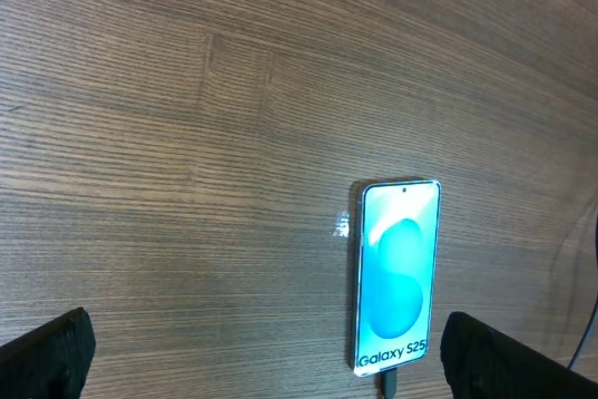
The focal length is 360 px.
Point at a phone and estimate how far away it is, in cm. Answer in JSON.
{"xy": [398, 217], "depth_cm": 25.8}
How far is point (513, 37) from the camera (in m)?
0.289
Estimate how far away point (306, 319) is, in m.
0.251
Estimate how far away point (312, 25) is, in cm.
21.9
